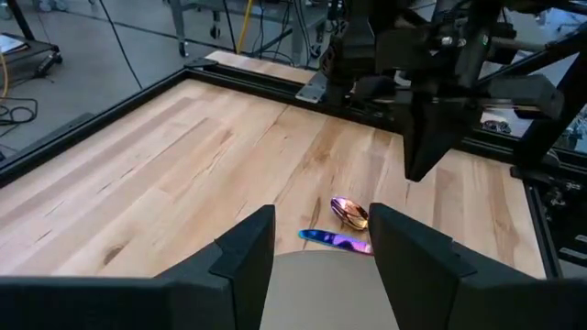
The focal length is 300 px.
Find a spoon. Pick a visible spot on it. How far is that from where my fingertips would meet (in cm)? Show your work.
Where the fingertips would meet: pixel (323, 220), depth ≈ 11.0 cm
Spoon: pixel (351, 214), depth ≈ 41.8 cm
Forward = object depth − fingertip depth = 41.8 − 11.0 = 30.8 cm
Right of the fingertips ≈ 6.8 cm
Down from the fingertips ≈ 4.5 cm
Straight-line distance = √(forward² + right² + down²) = √(30.8² + 6.8² + 4.5²) = 31.9 cm
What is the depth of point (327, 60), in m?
0.564
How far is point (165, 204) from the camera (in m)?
0.418
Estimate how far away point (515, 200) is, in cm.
47.1
